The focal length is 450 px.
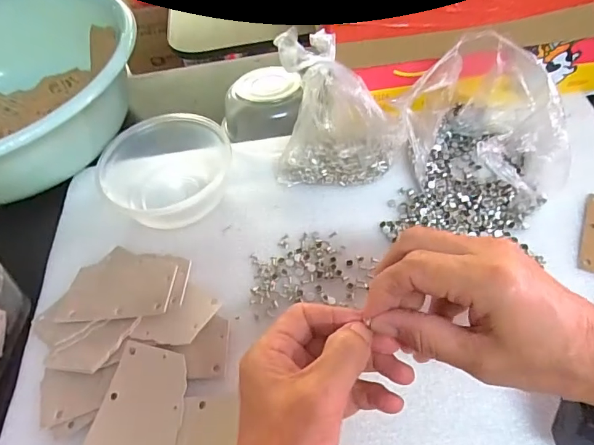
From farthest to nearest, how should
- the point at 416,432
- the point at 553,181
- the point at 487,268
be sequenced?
the point at 553,181 > the point at 416,432 > the point at 487,268

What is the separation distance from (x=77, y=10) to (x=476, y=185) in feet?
1.964

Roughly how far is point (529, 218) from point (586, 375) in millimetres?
182

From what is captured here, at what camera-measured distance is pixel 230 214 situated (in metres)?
0.402

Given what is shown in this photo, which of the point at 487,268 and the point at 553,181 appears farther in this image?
the point at 553,181

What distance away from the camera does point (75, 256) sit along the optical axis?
397 millimetres

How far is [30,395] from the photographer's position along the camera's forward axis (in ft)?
1.056

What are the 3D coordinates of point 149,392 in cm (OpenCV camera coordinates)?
(-9.8, 11.3, 30.4)

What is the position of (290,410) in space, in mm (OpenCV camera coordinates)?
(-3, 89, 214)

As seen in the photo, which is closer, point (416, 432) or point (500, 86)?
point (416, 432)

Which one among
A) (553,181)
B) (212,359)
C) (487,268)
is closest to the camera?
(487,268)

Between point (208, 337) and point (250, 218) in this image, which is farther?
point (250, 218)

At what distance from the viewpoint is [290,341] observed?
25.4 cm

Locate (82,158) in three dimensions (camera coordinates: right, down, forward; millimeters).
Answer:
(-214, -64, 461)

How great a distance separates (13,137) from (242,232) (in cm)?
19.0

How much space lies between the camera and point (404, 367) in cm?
25.8

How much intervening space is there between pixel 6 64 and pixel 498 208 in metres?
0.618

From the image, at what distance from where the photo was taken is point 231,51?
70.4cm

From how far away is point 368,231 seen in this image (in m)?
0.373

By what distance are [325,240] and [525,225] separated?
16.4 centimetres

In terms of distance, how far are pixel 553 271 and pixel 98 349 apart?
338 mm

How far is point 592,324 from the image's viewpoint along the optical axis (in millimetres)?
207

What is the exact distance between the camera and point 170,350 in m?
0.316
